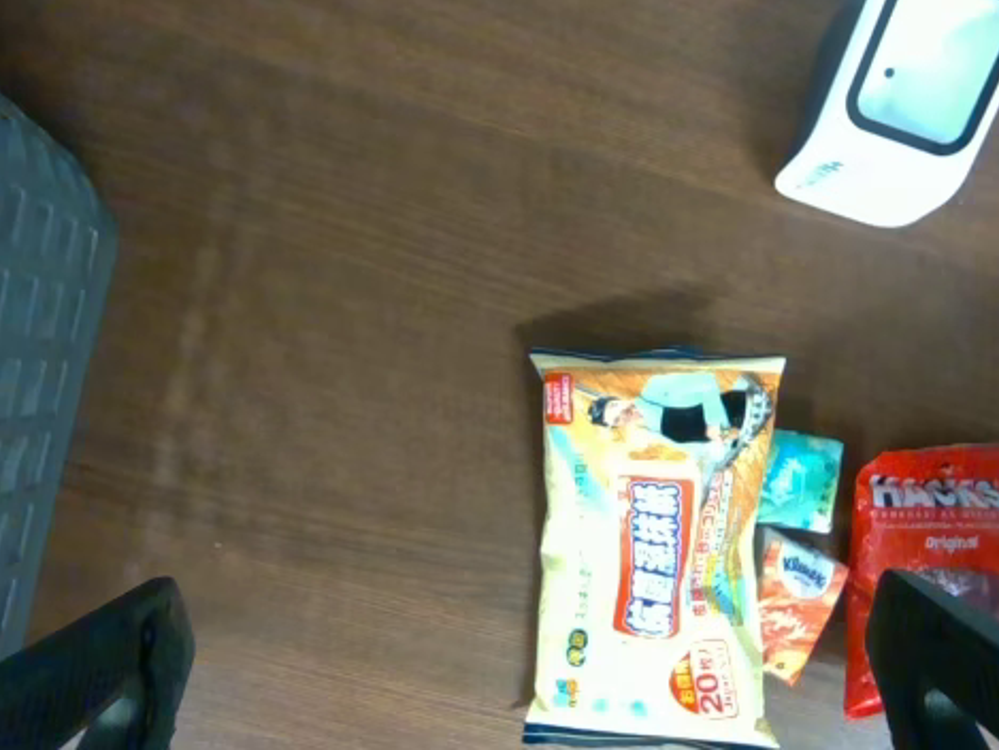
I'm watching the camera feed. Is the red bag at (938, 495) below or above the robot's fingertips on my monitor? Above.
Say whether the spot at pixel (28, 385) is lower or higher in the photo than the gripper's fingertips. Higher.
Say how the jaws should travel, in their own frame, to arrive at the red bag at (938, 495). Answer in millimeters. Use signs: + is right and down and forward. (234, 170, 257)
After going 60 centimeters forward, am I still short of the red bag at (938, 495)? Nope.
